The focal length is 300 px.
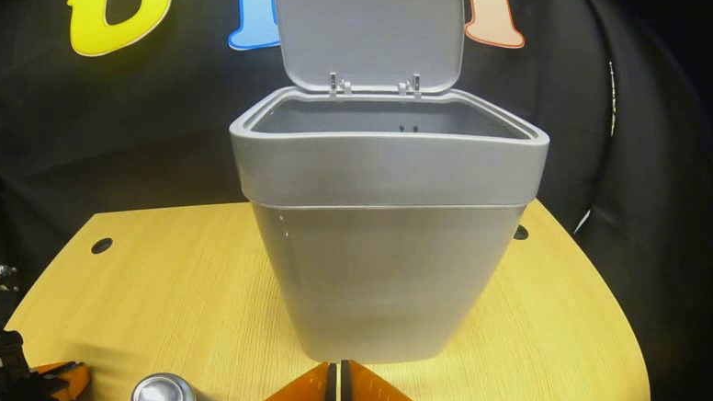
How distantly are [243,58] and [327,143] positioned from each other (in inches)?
17.95

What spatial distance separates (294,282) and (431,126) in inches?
9.44

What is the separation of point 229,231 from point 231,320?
214mm

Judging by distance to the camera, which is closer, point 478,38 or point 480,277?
point 480,277

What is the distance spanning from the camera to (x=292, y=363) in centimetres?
28.0

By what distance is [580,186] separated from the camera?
655 millimetres

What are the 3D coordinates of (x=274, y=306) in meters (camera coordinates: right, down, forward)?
(-0.109, 0.157, 0.354)

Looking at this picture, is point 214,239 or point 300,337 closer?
point 300,337

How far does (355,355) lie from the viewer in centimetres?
27.2

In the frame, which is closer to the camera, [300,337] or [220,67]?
[300,337]

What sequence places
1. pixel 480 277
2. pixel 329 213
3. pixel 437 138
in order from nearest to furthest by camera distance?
pixel 437 138
pixel 329 213
pixel 480 277

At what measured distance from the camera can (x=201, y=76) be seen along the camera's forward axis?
17.68 inches

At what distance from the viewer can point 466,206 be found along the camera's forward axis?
0.513 ft

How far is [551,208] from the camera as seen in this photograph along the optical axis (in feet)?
2.27

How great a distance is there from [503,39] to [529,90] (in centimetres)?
14.7

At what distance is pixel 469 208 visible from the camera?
0.16 metres

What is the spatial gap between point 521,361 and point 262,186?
1.227 feet

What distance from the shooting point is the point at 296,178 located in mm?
142

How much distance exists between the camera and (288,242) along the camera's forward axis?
0.17 m

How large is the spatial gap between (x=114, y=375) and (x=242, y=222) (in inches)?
14.94

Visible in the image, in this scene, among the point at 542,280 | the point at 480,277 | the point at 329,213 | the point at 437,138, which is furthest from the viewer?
the point at 542,280

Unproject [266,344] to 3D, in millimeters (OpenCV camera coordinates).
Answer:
(-107, 192, 301)

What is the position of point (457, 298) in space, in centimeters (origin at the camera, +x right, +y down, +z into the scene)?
(8.2, 8.7, 21.5)
